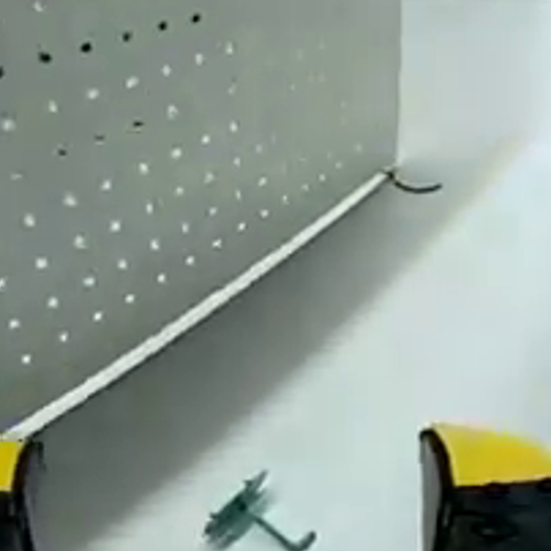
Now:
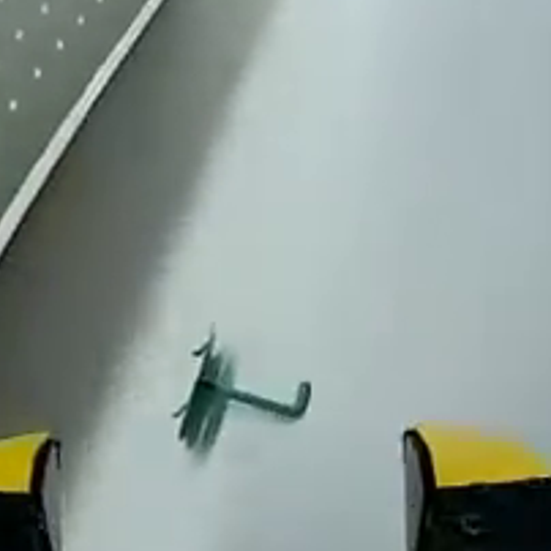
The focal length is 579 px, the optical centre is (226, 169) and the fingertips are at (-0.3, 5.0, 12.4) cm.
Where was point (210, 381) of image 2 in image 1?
[245, 505]
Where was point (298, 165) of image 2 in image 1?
[388, 378]
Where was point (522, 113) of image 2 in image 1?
out of view
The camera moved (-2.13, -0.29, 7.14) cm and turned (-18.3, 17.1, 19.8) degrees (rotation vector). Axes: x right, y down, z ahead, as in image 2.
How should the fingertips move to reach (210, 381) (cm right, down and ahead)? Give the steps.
Match in image 1: (245, 505)
Lens distortion: too large to triangulate
Depth by eye ~ 20.9 cm
Right of the camera ~ -0.6 cm
Down from the camera ~ 8.0 cm
Offset = (right, down, depth) - fingertips = (-0.6, 8.0, 20.9) - (-0.3, 5.0, 12.4) = (-0.3, 3.0, 8.5) cm
Between the fingers? no
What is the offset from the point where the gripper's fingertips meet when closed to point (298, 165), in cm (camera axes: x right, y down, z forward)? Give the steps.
Match in image 1: (388, 378)
Lens distortion: too large to triangulate
Depth by eye ~ 28.6 cm
Right of the camera = (x - centre x) * depth / focal length = (298 - 226) * 28.6 / 579 = 3.6 cm
Down from the camera = (y - centre y) * depth / focal length = (165 - 169) * 28.6 / 579 = -0.2 cm
Offset = (right, down, depth) - fingertips = (3.6, -0.2, 28.6) - (-0.3, 5.0, 12.4) = (3.9, -5.2, 16.2) cm
Between the fingers? no
